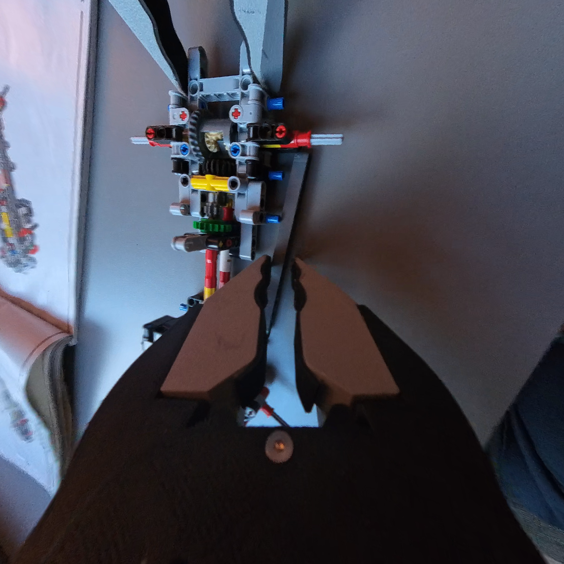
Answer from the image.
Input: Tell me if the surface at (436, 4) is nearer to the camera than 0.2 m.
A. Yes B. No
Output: A
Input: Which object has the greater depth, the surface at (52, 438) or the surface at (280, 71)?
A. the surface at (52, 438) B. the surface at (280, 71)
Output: A
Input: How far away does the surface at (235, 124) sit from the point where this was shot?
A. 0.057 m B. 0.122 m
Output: B
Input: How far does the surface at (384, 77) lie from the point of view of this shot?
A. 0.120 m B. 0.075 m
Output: A
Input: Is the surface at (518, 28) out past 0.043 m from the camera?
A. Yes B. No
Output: A
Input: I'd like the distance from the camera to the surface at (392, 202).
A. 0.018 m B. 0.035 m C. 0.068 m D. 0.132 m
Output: D
